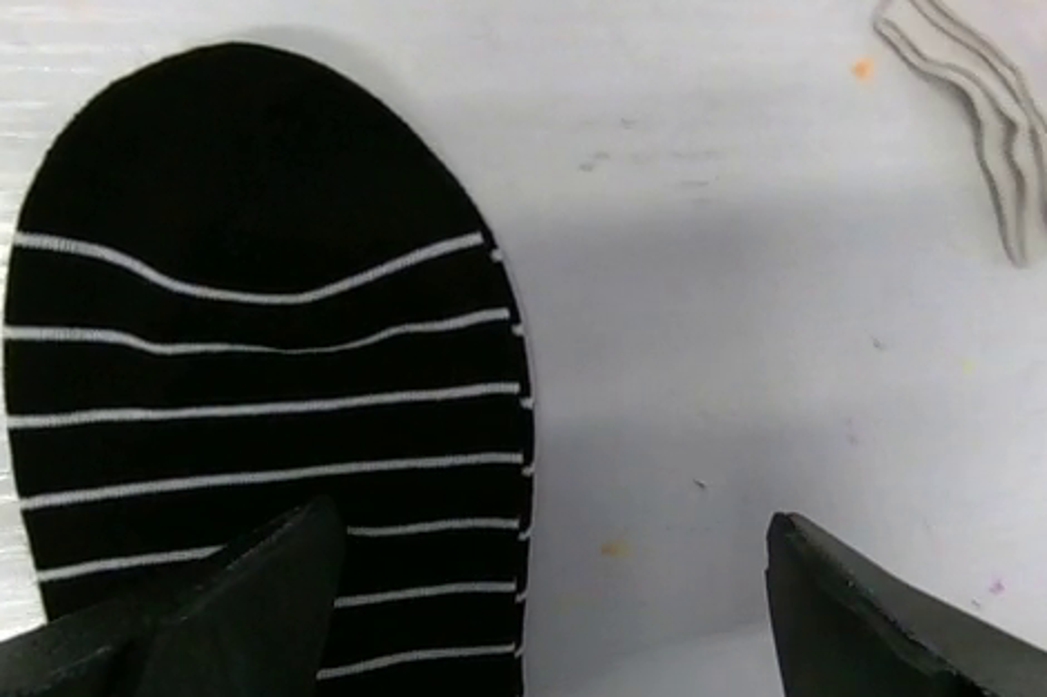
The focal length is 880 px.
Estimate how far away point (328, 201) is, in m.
0.14
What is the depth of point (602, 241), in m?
0.16
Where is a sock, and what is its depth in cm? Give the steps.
Location: (263, 308)
Endpoints: (31, 549), (530, 482)
Apparent size = √((530 − 31)² + (549 − 482)²) = 503 px
Real size ≈ 8.0 cm
Depth = focal length × real size / apparent size = 880 × 8.0 / 503 = 14.0 cm
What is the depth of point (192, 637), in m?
0.10
